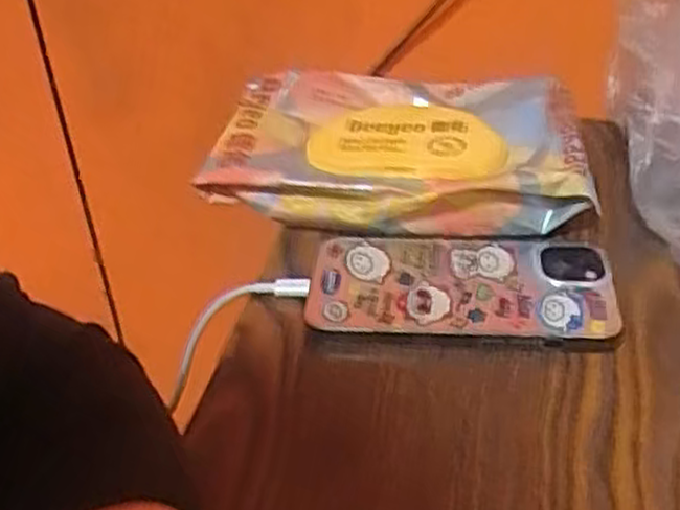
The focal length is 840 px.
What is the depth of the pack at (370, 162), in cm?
49.6
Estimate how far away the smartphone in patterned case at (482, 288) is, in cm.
42.0
